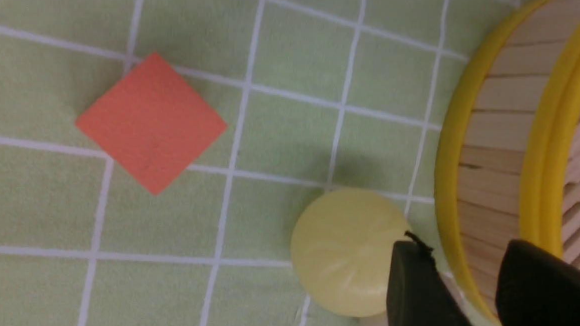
Is the spot at pixel [464, 264] nearer than 40 cm to the camera or not? (yes/no)
Yes
does the spot at pixel [215, 247] sit further than 9 cm away from the lens
(yes/no)
Yes
Kindly provide the distance between the spot at pixel [464, 264] and the spot at pixel [407, 42]. No need to be exact.
12 cm
Distance of the spot at pixel [463, 247] from the lens? No need to be exact.
23 cm
How much distance separates the camera from the spot at pixel [532, 253]? No need to be exact.
11 cm
Say how far the spot at pixel [215, 247] is from the spot at pixel [532, 253]. No need to be exact.
13 cm
What distance is the spot at pixel [268, 151] from the camera at? No need to be exact.
21 cm
what is distance of the spot at pixel [446, 275] to the camera
No need to be exact.
25 cm
